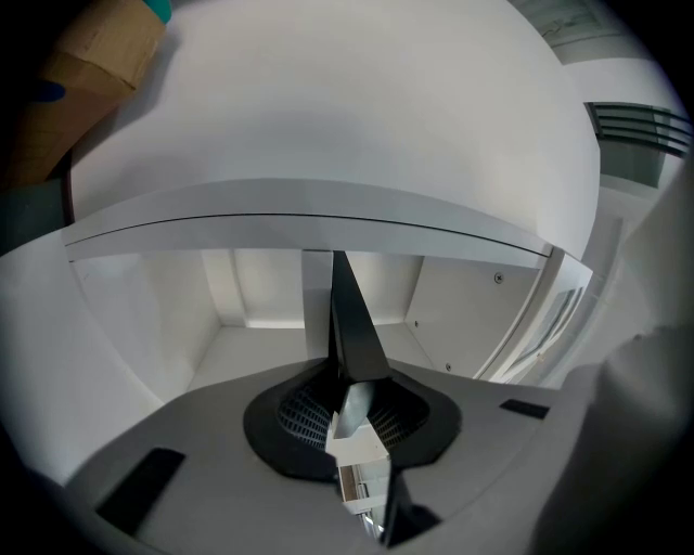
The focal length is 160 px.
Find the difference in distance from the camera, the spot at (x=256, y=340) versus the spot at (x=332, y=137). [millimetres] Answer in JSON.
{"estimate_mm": 106}
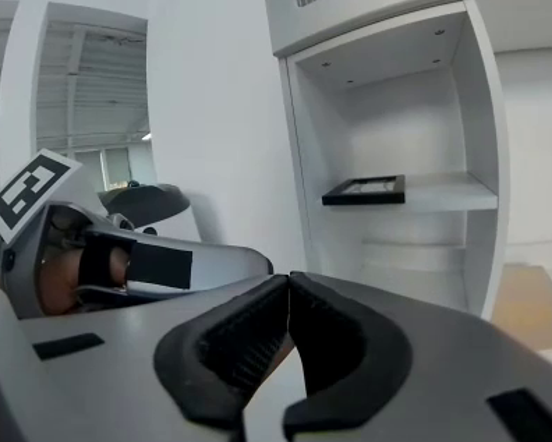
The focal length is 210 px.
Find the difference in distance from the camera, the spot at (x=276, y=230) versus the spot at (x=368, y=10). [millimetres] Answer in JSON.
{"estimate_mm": 600}
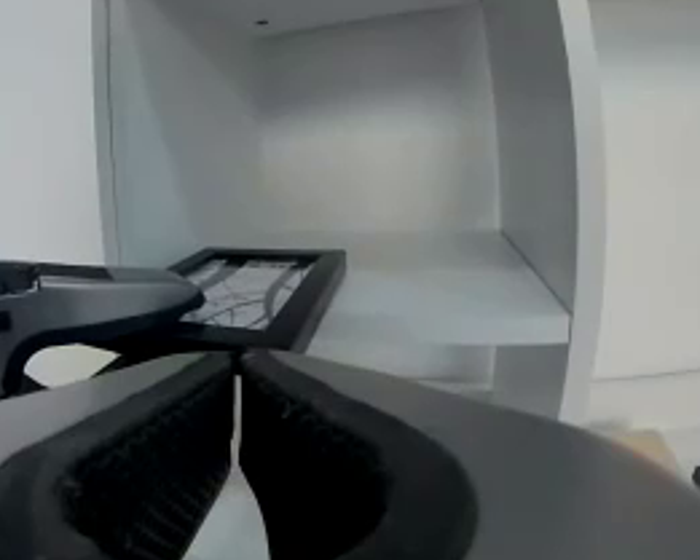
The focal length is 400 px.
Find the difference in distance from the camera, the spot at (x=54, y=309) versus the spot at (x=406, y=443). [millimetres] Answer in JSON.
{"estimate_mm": 65}
